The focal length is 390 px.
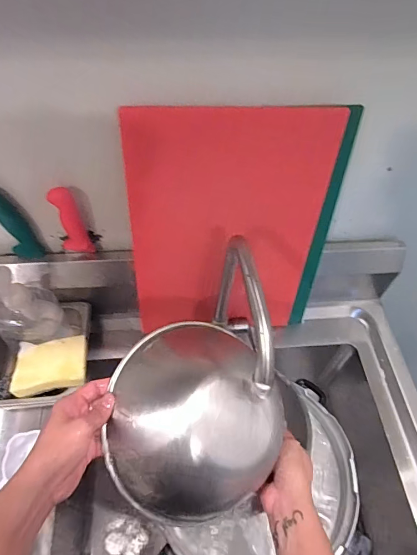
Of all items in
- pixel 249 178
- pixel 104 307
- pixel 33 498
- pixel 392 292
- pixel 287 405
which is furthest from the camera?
pixel 392 292

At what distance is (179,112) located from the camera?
17.78 inches

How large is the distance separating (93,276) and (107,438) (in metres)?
0.287

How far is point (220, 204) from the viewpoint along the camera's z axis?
543 mm

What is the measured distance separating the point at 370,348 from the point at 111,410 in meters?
0.484

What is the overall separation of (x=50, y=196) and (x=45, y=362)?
0.767 ft

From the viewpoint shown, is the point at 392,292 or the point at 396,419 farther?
the point at 392,292

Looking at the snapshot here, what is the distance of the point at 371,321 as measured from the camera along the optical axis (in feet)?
2.382

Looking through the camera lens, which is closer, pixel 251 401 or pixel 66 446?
pixel 66 446

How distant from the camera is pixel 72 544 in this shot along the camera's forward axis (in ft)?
2.166

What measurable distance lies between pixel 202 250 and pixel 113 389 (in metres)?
0.239

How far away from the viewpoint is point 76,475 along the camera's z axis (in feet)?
1.278

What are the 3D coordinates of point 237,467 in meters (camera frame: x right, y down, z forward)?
(0.029, 0.191, 0.395)

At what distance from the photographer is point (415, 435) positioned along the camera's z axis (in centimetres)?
61.8

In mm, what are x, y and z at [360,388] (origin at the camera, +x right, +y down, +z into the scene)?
(273, 200, 708)

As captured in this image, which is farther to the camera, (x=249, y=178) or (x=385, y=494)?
(x=385, y=494)

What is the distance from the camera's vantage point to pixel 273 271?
0.614 metres

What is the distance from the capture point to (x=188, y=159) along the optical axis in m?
0.496

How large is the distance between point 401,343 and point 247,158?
1.251m

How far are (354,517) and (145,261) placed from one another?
1.557ft

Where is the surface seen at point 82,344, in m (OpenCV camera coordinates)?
(-0.185, 0.098, 0.578)

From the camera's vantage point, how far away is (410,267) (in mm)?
1331

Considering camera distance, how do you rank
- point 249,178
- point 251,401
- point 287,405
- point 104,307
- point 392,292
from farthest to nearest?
point 392,292 → point 104,307 → point 287,405 → point 249,178 → point 251,401
